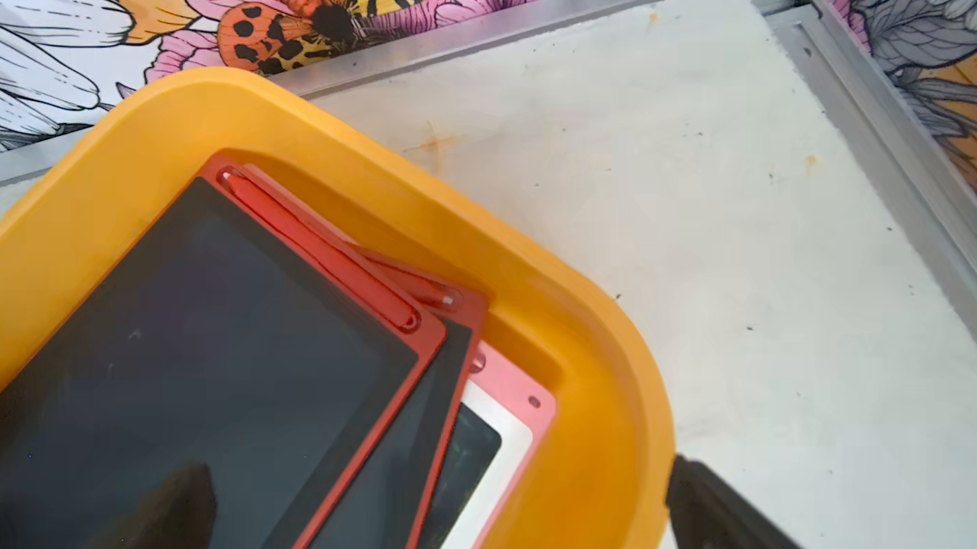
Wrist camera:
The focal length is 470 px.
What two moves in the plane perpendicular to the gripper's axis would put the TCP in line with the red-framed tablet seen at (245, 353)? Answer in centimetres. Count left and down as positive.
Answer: (8.8, 5.7)
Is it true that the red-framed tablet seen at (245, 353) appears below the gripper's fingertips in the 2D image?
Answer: no
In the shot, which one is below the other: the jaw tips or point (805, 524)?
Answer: point (805, 524)
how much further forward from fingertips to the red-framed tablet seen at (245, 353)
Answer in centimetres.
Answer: 9.8
